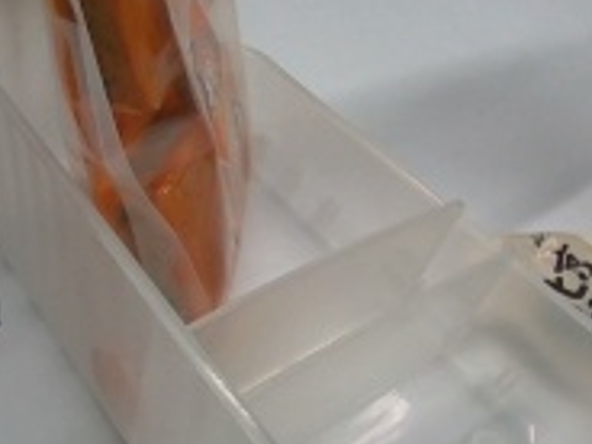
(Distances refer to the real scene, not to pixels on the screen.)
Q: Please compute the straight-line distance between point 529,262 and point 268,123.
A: 13.4 cm
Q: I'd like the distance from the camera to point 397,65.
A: 44.9 cm
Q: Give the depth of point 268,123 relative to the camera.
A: 32.4 cm
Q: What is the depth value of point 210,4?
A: 23.9 cm
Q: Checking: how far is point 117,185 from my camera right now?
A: 16.1 cm
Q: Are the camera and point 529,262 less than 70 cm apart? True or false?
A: true
